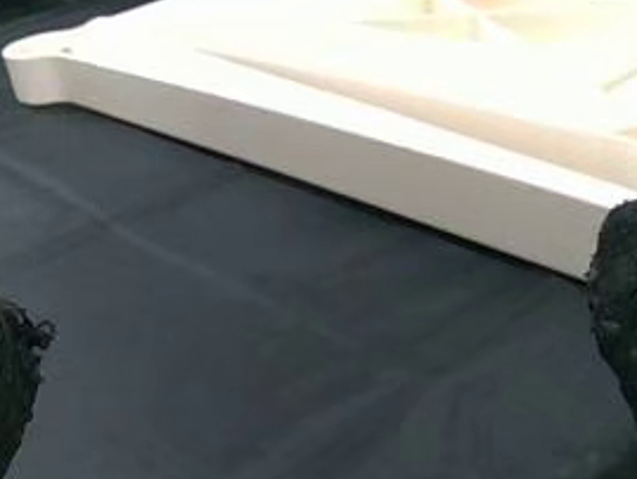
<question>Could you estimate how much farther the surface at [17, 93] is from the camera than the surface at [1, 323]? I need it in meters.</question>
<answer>~0.501 meters</answer>
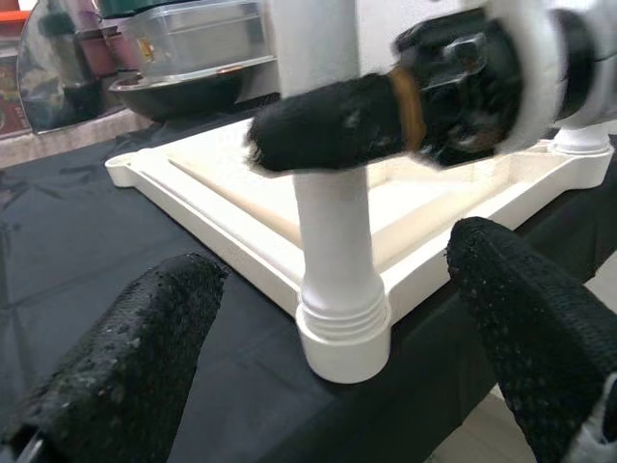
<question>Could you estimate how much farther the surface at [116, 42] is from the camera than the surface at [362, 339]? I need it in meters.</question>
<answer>~0.825 meters</answer>
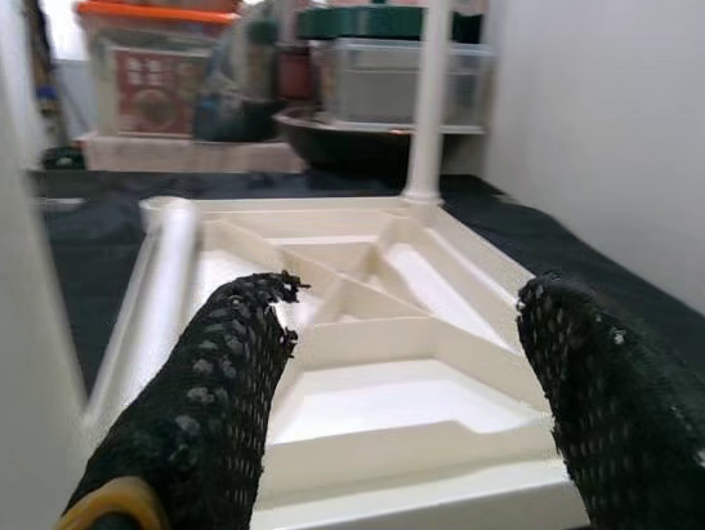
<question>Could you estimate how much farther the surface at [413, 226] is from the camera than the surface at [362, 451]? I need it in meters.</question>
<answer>~0.339 meters</answer>
